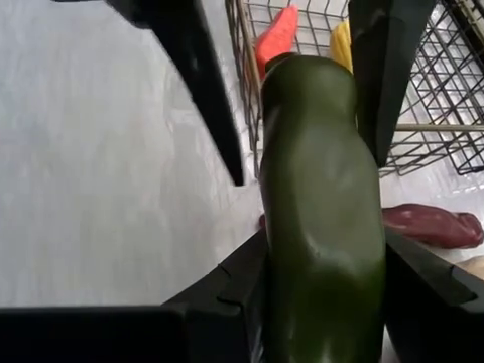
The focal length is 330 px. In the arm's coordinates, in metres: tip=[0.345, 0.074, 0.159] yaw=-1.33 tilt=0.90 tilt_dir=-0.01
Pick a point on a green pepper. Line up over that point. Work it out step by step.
Green pepper: at (320, 176)
Going straight down, the gripper lands at: (321, 238)
Gap right in the picture ~ -0.012 m
Gap up in the picture ~ 0.005 m
Picture right, in the arm's axes = (cos(yaw), sin(yaw)) = (cos(-1.33), sin(-1.33)) = (0.238, -0.971)
Picture up, in the arm's axes = (-sin(yaw), cos(yaw)) = (0.971, 0.238)
Move = gap right * picture right + gap up * picture up = -0.012 * (0.238, -0.971) + 0.005 * (0.971, 0.238) = (0.002, 0.013) m
Goal = tip + move = (0.345, 0.074) + (0.002, 0.013) = (0.347, 0.087) m
Distance to move = sqrt(0.002**2 + 0.013**2) = 0.013 m
Lined up before the move (within 0.02 m)? 0.013 < 0.02, so yes
